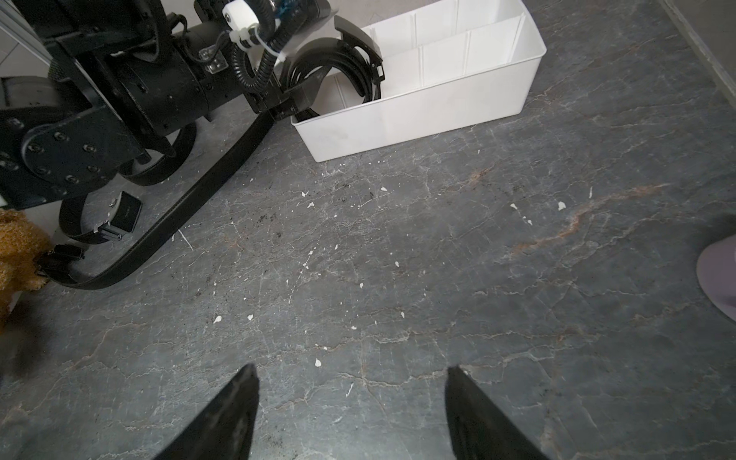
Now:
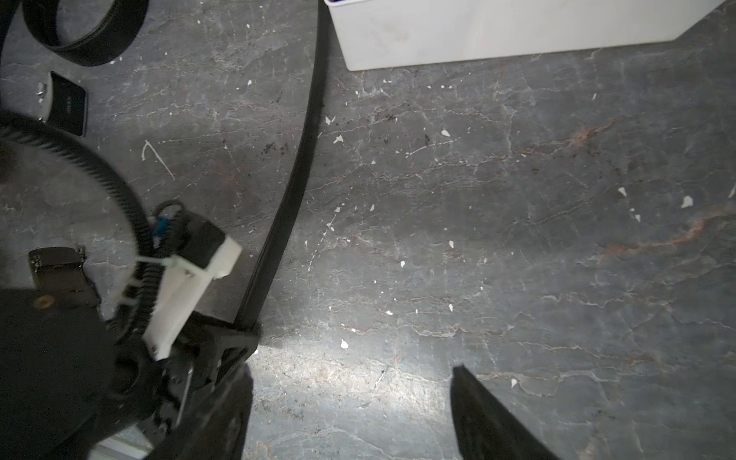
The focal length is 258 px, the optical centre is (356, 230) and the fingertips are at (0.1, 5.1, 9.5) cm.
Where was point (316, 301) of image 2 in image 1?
[294, 327]
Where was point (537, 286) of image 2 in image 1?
[468, 285]
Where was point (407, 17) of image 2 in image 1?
[341, 124]
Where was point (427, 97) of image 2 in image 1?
[369, 169]
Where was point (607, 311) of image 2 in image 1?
[527, 296]
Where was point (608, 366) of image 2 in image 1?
[541, 345]
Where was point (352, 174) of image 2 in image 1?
[321, 226]
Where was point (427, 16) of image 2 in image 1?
[353, 122]
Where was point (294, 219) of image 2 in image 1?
[279, 264]
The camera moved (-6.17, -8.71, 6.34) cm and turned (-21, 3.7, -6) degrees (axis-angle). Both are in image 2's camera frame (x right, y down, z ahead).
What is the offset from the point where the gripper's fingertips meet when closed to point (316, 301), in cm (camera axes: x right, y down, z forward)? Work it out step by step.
Same point in image 1: (294, 327)
Lens distortion: small
Corrected for the turn = (294, 327) rotated by (21, -3.7, 6) degrees = (276, 222)
Shift in y = 222 - 301 = -79 px
Pixels from centre = 222 - 230 = -8 px
Depth = (focal length * move down - pixels from centre * move ahead) / shift = (258 * (-8.71) - (-8) * 6.34) / (-79) = (-2247.18 - (-50.72)) / (-79) = -2196.46 / (-79) = 27.8 cm
Right of the camera ≈ -4.3 cm
Down from the camera ≈ 7.1 cm
Offset = (right, down, depth) - fingertips = (-4.3, 7.1, 27.8) - (0.1, 5.1, 9.5) = (-4.4, 2.0, 18.3) cm
Would the fingertips close on that exact spot? no
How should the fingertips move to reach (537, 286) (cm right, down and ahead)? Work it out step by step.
Same point in image 1: (468, 285)
Lens distortion: small
Corrected for the turn = (468, 285) rotated by (21, -3.7, 6) degrees = (446, 199)
Shift in x = 446 - 537 = -91 px
Pixels from centre = 446 - 356 = 90 px
Depth = (focal length * move right - pixels from centre * move ahead) / shift = (258 * (-6.17) - 90 * 6.34) / (-91) = (-1591.86 - 570.6) / (-91) = -2162.46 / (-91) = 23.8 cm
Right of the camera ≈ 16.8 cm
Down from the camera ≈ 4.8 cm
Offset = (right, down, depth) - fingertips = (16.8, 4.8, 23.8) - (0.1, 5.1, 9.5) = (16.7, -0.3, 14.3) cm
Would the fingertips close on that exact spot? no
